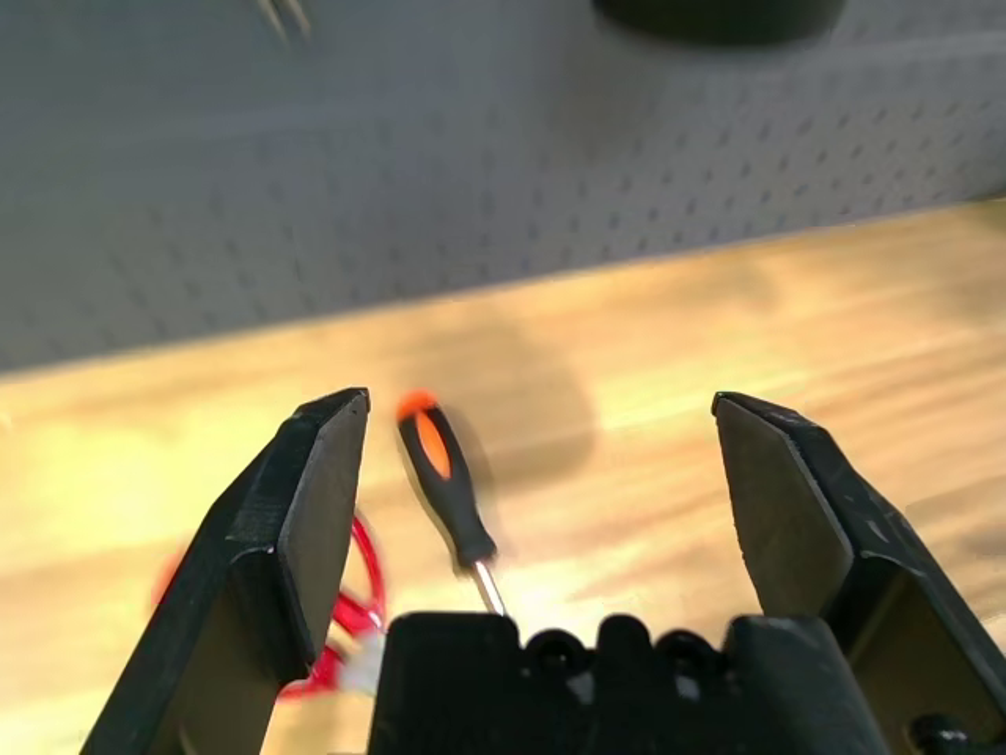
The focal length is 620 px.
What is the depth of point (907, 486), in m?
0.304
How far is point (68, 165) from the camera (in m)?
0.225
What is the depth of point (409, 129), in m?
0.255
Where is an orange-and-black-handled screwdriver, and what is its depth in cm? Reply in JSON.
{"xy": [431, 444], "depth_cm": 28.4}
